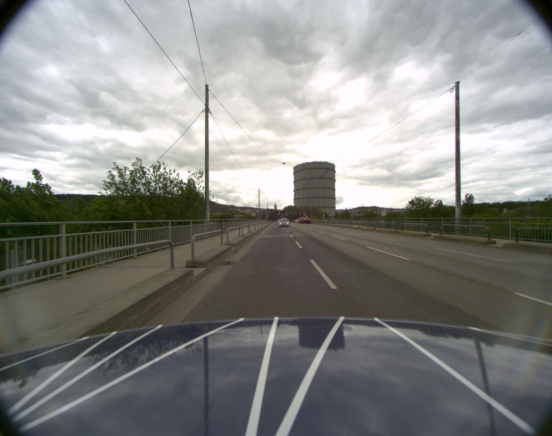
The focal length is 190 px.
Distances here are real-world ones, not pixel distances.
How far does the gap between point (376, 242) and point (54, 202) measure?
23.3 meters

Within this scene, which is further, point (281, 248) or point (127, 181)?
point (127, 181)

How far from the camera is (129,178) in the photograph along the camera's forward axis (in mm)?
14581

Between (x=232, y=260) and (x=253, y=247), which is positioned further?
(x=253, y=247)

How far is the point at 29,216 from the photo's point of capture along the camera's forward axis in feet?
41.2

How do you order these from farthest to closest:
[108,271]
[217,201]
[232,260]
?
[217,201] → [232,260] → [108,271]

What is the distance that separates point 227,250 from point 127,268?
3358 millimetres

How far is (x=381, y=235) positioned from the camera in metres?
16.9

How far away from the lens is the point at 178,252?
886 cm

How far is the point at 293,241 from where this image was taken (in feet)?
42.8

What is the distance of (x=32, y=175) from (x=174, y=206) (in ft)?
35.4

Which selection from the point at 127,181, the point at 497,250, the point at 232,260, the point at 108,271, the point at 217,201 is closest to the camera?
the point at 108,271

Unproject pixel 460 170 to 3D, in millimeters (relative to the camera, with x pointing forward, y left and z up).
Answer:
(15009, -14173, 3828)

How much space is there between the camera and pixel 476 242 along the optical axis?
1033cm

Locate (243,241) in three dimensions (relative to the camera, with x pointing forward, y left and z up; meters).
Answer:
(11.83, 2.05, -1.29)

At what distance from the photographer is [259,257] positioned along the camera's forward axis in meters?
8.28

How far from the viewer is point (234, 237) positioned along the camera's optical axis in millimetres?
15847

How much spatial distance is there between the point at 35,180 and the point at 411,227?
31858 mm

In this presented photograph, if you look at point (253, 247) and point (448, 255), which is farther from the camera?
point (253, 247)

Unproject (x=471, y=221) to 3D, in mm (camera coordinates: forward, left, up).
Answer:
(13648, -13690, -60)

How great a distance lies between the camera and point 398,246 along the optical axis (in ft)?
33.7

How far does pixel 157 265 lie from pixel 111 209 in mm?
9921

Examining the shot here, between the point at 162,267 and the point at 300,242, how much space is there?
26.7 feet
